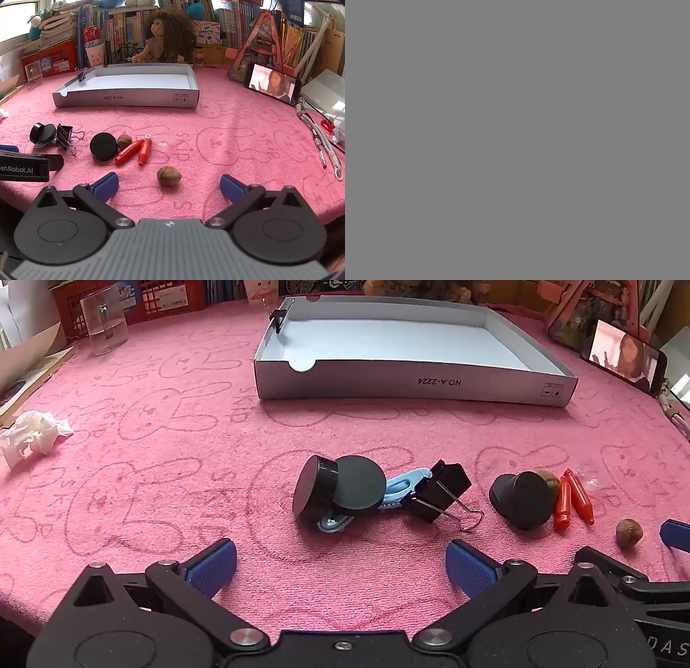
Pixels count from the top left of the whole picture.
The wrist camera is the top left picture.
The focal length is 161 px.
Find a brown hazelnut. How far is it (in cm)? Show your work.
Position in the image: (169, 175)
Edge pixels: (157, 176), (181, 176)
Apparent span = 181 − 157 = 24 px
Physical span ≈ 2.3 cm
Distance from the camera = focal length × physical span ÷ apparent span = 161 × 2.3 ÷ 24 = 15.4 cm
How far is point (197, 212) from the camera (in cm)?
13.0
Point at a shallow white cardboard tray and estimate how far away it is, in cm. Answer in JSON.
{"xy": [127, 98], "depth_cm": 27.0}
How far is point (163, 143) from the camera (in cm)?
20.1
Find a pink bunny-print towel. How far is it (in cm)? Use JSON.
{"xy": [236, 139], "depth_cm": 21.4}
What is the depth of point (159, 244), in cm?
4.4
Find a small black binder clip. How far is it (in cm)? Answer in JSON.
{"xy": [81, 74], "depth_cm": 37.1}
